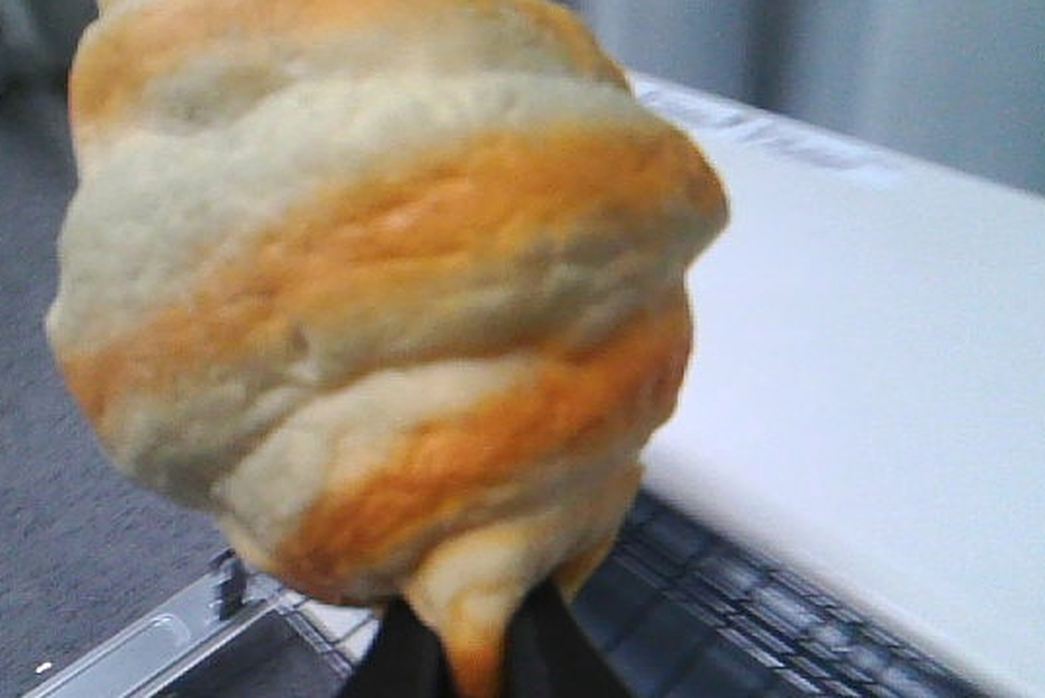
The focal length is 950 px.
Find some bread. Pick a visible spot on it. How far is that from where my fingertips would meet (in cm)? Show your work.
Where the fingertips would meet: pixel (481, 640), depth ≈ 11.7 cm
Bread: pixel (381, 308), depth ≈ 9.1 cm
Forward = object depth - fingertip depth = 9.1 - 11.7 = -2.6 cm
Right of the fingertips ≈ -1.0 cm
Down from the fingertips ≈ -3.9 cm
Straight-line distance = √(forward² + right² + down²) = √((-2.6)² + (-1.0)² + (-3.9)²) = 4.8 cm
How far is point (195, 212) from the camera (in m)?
0.092
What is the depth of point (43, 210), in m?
0.749
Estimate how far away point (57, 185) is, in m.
0.783
